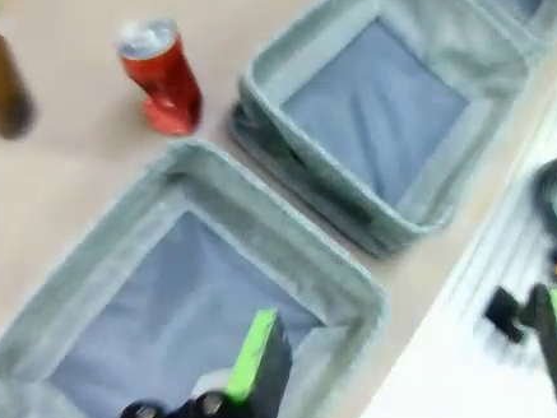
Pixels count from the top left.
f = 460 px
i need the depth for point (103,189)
It's about 42.4 cm away.
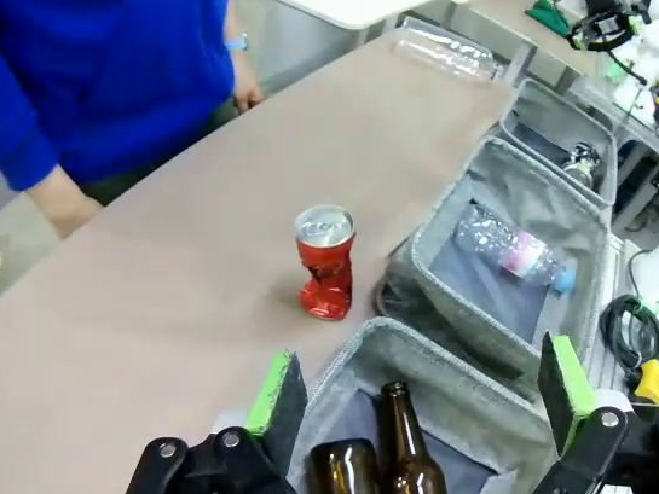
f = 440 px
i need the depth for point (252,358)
It's about 41.1 cm away.
